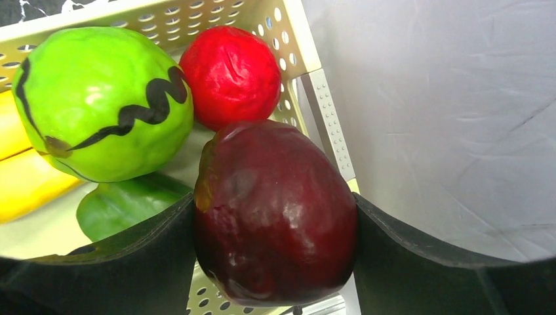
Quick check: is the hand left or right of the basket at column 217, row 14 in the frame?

right

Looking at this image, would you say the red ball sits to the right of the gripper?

Nope.

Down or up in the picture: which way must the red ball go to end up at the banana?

down

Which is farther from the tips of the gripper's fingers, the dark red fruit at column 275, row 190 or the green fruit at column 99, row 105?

green fruit

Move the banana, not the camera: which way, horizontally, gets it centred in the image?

right

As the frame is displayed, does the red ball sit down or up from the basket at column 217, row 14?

down

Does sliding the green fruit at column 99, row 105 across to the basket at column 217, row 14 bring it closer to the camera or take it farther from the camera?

farther

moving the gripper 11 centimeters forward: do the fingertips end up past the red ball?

Yep.

